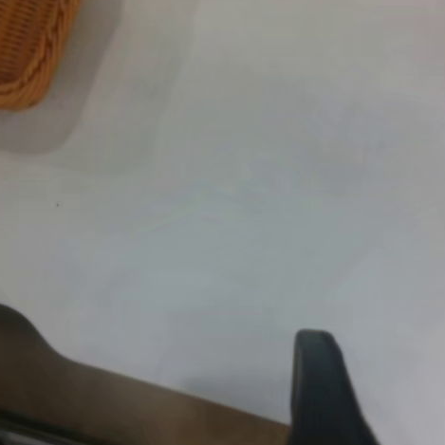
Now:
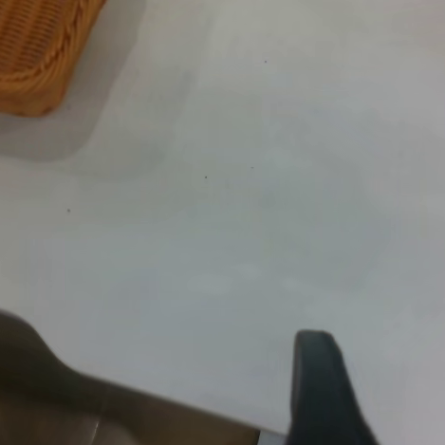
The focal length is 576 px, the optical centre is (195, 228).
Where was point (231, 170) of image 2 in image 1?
[215, 163]
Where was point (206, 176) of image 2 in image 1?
[190, 170]
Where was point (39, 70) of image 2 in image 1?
[22, 83]
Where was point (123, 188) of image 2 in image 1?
[109, 181]
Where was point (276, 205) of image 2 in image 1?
[257, 199]
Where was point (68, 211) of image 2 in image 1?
[57, 204]
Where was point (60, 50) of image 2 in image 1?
[42, 60]
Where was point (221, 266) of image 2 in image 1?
[203, 259]
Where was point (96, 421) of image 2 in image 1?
hidden
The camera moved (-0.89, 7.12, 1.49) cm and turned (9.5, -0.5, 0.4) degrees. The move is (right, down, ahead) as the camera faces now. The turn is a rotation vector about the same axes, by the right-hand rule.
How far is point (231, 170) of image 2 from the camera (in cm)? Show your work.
Match in image 1: (215, 163)
Lens distortion: small
With the camera's turn undone = (215, 163) rotated by (-9.5, 0.5, -0.4) degrees = (220, 259)
Disparity in y = 259 - 170 = 89 px
Pixels from centre = 259 - 228 = 31 px
Depth = (focal length * move down - pixels from centre * move ahead) / disparity = (576 * 7.12 - 31 * 1.49) / 89 = (4101.12 - 46.19) / 89 = 4054.93 / 89 = 45.6 cm
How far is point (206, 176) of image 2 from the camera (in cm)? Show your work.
Match in image 1: (190, 170)
Lens distortion: small
With the camera's turn undone = (190, 170) rotated by (-9.5, 0.5, -0.4) degrees = (195, 266)
Disparity in y = 266 - 176 = 90 px
Pixels from centre = 266 - 228 = 38 px
Depth = (focal length * move down - pixels from centre * move ahead) / disparity = (576 * 7.12 - 38 * 1.49) / 90 = (4101.12 - 56.62) / 90 = 4044.5 / 90 = 44.9 cm
